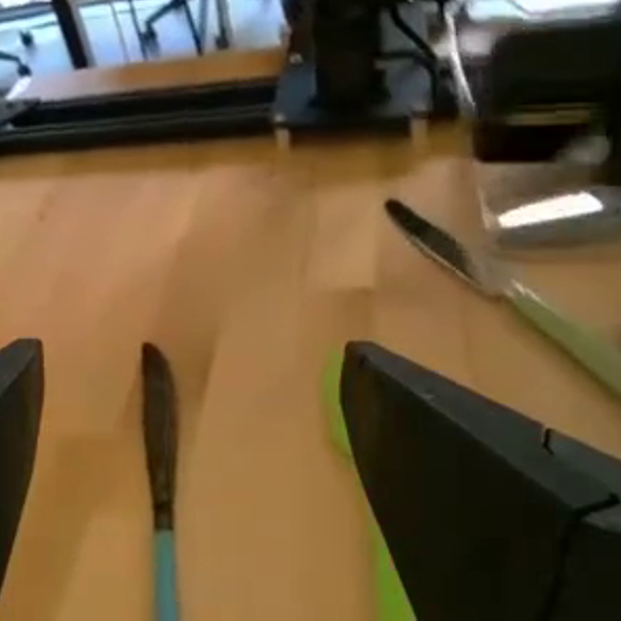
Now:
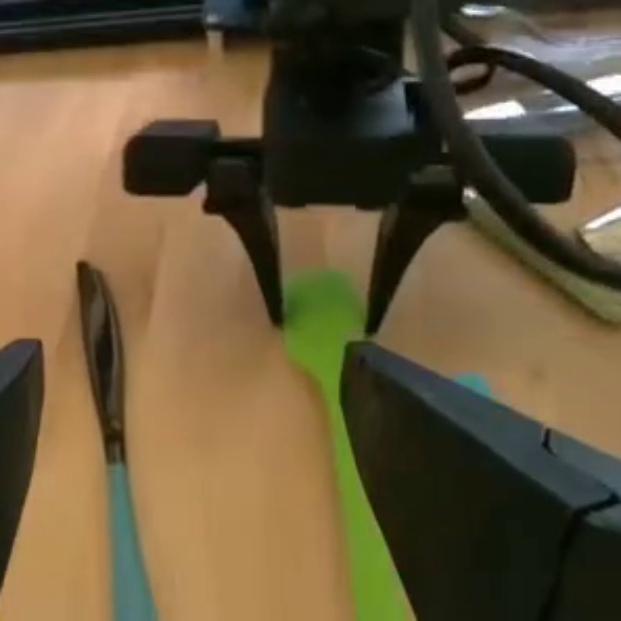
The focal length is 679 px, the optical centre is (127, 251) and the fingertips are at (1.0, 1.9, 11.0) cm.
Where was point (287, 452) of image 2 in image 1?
[322, 528]
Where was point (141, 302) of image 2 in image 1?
[197, 382]
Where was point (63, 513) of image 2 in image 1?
[113, 577]
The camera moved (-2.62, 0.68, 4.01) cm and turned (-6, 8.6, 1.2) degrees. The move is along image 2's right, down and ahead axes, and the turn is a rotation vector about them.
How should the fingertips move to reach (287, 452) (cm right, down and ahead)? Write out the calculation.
Match in image 1: (322, 528)
Lens distortion: small
Corrected for the turn = (322, 528) rotated by (6, -8.6, -1.2) degrees = (215, 438)
Disparity in x = 215 − 287 = -72 px
Pixels from centre = 215 − 127 = 88 px
Depth = (focal length × move right − pixels from centre × move ahead) / disparity = (679 × (-2.62) − 88 × 4.01) / (-72) = (-1778.98 − 352.88) / (-72) = -2131.86 / (-72) = 29.6 cm
Right of the camera = (x − centre x) × depth / focal length = (287 − 127) × 29.6 / 679 = 7.0 cm
Down from the camera = (y − centre y) × depth / focal length = (452 − 251) × 29.6 / 679 = 8.8 cm
From the fingertips = (right, down, depth) − fingertips = (7.0, 8.8, 29.6) − (1.0, 1.9, 11.0) = (6.0, 6.9, 18.6) cm
Between the fingers? no
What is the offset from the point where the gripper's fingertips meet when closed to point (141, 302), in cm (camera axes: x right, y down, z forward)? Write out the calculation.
Match in image 1: (197, 382)
Lens distortion: small
Corrected for the turn = (197, 382) rotated by (6, -8.6, -1.2) degrees = (96, 309)
Disparity in x = 96 − 141 = -45 px
Pixels from centre = 96 − 127 = -31 px
Depth = (focal length × move right − pixels from centre × move ahead) / disparity = (679 × (-2.62) − (-31) × 4.01) / (-45) = (-1778.98 − (-124.31)) / (-45) = -1654.67 / (-45) = 36.8 cm
Right of the camera = (x − centre x) × depth / focal length = (141 − 127) × 36.8 / 679 = 0.8 cm
Down from the camera = (y − centre y) × depth / focal length = (302 − 251) × 36.8 / 679 = 2.8 cm
From the fingertips = (right, down, depth) − fingertips = (0.8, 2.8, 36.8) − (1.0, 1.9, 11.0) = (-0.2, 0.9, 25.8) cm
Between the fingers? no
